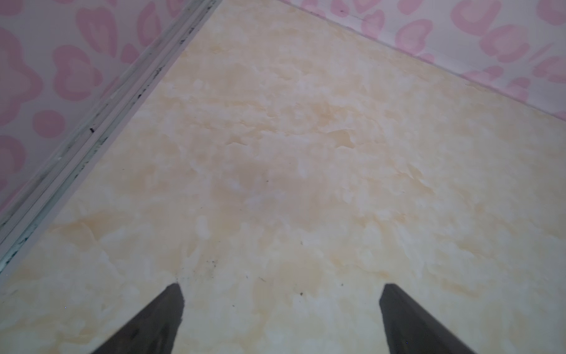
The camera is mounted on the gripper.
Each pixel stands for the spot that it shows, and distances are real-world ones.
[request] distance between the point at 90,284 and the point at 245,250?
[reply] About 149mm, straight-line.
[request] I'd like the distance from the camera to the point at 180,117.
[reply] Estimated at 277mm.
[request] Next, the distance between the point at 280,186 and the point at 311,164.
[reply] About 52mm.
[request] How far are the point at 180,117 and the point at 301,55 from each other?
[reply] About 217mm, straight-line.
[request] hey which is further back, the point at 301,55 or the point at 369,324
[reply] The point at 301,55 is deeper.
